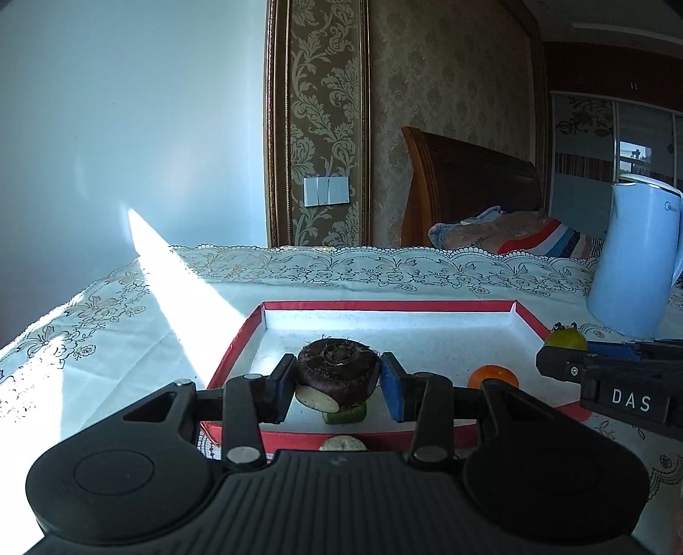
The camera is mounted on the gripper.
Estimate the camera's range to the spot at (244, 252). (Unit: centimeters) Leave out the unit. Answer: 66
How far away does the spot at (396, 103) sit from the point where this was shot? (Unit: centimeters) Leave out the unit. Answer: 113
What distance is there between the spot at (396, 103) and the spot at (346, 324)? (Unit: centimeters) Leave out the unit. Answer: 112
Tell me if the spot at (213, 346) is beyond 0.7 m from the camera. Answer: No
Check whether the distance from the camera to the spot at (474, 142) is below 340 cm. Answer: Yes
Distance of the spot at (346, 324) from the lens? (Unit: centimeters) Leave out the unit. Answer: 36
